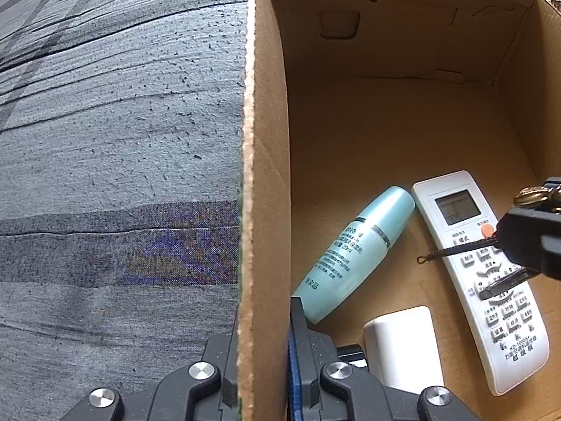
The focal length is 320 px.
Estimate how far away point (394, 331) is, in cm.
12.6
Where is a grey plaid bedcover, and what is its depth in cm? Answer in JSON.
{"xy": [60, 123], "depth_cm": 24.8}
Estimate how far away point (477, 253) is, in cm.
15.4
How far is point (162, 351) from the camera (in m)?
0.17
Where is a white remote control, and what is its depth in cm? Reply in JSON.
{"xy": [482, 275], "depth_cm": 14.9}
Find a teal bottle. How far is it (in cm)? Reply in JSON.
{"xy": [351, 255], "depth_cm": 15.5}
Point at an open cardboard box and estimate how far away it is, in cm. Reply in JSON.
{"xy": [266, 154], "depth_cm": 9.1}
